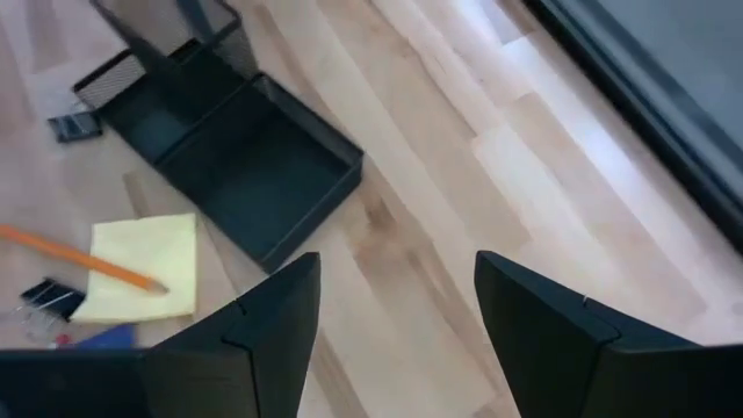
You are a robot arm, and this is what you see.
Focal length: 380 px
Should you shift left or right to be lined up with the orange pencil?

Left

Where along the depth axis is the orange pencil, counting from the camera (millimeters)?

275mm

